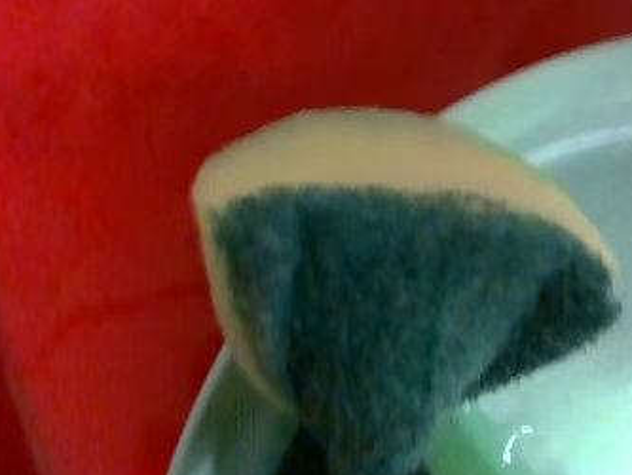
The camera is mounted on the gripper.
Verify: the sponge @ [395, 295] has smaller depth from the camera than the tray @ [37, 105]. yes
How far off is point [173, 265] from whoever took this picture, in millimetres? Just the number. 112
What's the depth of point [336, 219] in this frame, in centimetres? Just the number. 7.7
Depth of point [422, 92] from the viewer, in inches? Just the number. 4.5
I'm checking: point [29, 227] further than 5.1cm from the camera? yes
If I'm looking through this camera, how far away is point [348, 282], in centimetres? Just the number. 7.6
